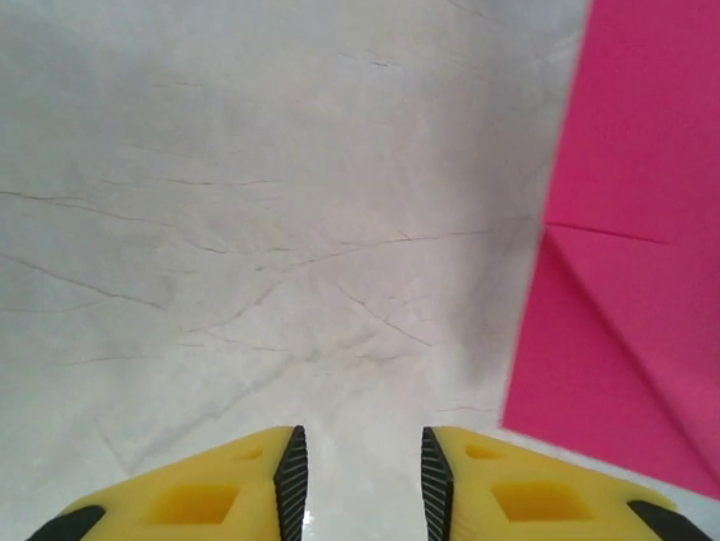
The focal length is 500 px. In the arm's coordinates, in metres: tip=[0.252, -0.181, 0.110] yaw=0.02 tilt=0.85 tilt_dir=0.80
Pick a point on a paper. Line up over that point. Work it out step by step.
Paper: at (650, 304)
Spot straight below the gripper: (183, 393)
Error right in the picture ≈ 0.147 m
Error up in the picture ≈ 0.028 m
Picture right, in the arm's axes = (cos(yaw), sin(yaw)) = (cos(0.02), sin(0.02)) = (1.000, 0.020)
Picture up, in the arm's axes = (-sin(yaw), cos(yaw)) = (-0.020, 1.000)
Move = error right × picture right + error up × picture up = 0.147 × (1.000, 0.020) + 0.028 × (-0.020, 1.000) = (0.146, 0.031) m
Goal = tip + move = (0.252, -0.181) + (0.146, 0.031) = (0.398, -0.150) m
Length of the move = √(0.146² + 0.031²) = 0.149 m
Lined up before the move (within 0.02 m)? 0.149 ≥ 0.02, so no
